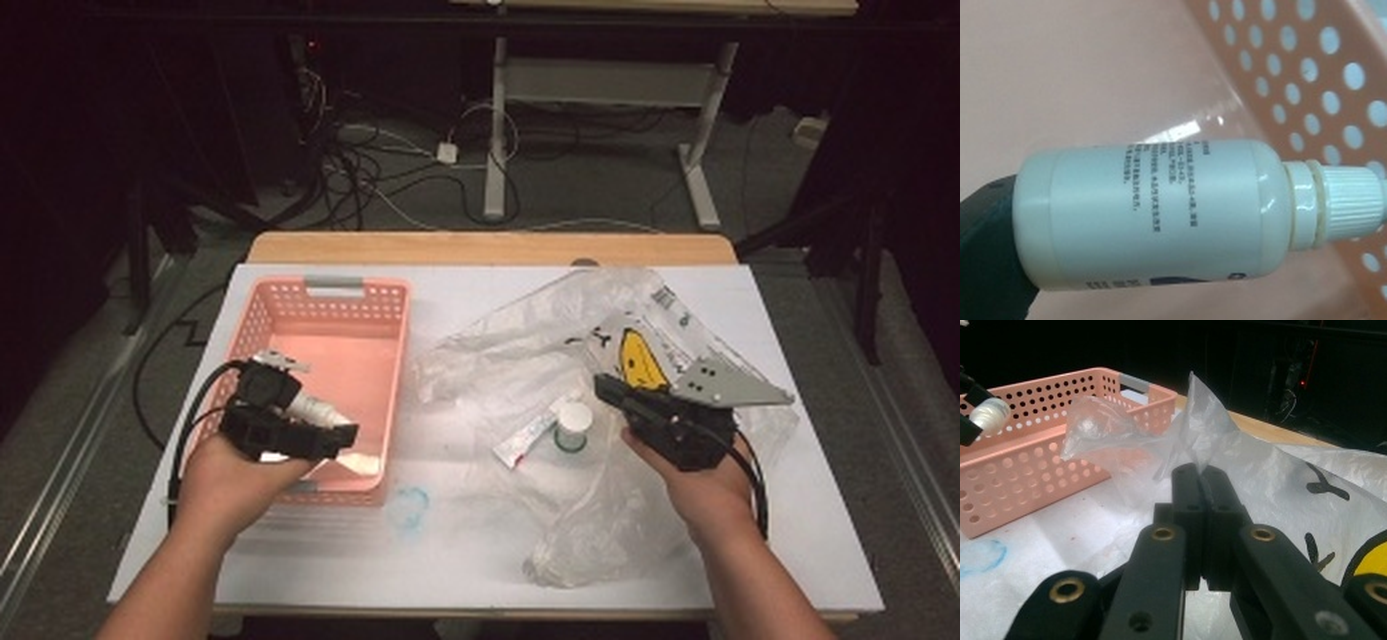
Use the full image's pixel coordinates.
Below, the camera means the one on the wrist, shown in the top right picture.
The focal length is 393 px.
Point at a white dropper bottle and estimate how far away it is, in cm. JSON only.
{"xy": [1184, 214], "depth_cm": 6.8}
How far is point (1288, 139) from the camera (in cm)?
17.5
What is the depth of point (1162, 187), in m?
0.069
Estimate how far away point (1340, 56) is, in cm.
12.9
